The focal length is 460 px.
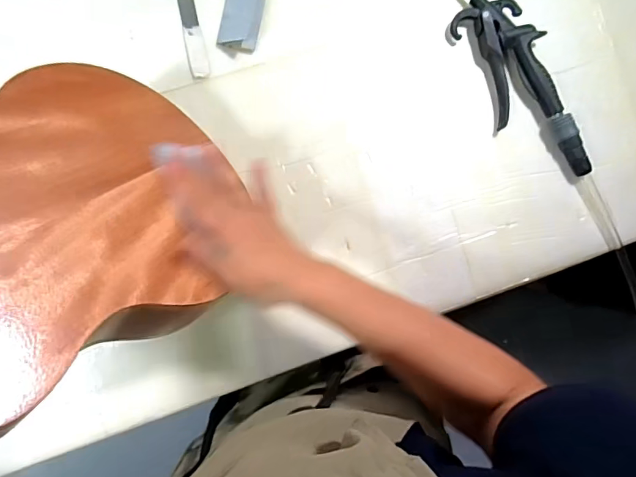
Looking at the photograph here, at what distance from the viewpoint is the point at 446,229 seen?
508mm

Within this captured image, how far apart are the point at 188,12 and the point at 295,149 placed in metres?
0.19

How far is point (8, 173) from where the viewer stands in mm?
307

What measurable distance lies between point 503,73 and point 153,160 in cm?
38.2

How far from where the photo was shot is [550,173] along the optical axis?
20.32 inches

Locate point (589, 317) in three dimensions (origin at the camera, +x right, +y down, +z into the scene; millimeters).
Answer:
(646, 185, 1068)

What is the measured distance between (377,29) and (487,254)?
0.943ft

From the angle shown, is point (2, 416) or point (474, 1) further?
point (474, 1)

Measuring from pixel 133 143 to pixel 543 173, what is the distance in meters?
0.43

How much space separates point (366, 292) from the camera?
36.7 centimetres

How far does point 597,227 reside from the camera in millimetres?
513

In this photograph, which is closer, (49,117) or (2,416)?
(2,416)

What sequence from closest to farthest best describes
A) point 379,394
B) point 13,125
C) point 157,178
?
point 13,125 → point 157,178 → point 379,394

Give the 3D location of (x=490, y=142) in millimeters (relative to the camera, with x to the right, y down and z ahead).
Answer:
(199, -112, 513)

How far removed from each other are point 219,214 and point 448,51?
332 millimetres

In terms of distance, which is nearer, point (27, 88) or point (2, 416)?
point (2, 416)

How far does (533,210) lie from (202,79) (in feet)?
1.31

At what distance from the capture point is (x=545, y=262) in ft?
1.68

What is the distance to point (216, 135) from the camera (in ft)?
1.60

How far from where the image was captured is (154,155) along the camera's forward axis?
381mm

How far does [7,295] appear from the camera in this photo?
0.28m

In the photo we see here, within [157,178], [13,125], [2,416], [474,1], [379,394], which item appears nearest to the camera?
[2,416]

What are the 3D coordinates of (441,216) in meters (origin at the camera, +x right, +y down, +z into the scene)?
(0.141, -0.025, 0.510)
